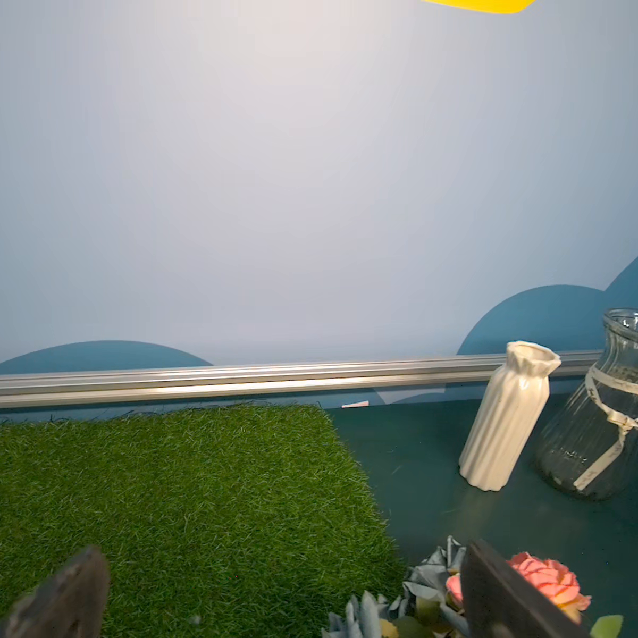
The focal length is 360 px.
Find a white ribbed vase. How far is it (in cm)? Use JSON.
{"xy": [514, 400], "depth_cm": 39.1}
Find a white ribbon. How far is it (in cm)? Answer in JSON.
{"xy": [627, 424], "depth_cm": 38.8}
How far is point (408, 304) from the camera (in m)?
0.534
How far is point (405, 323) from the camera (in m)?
0.548
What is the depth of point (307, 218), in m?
0.447
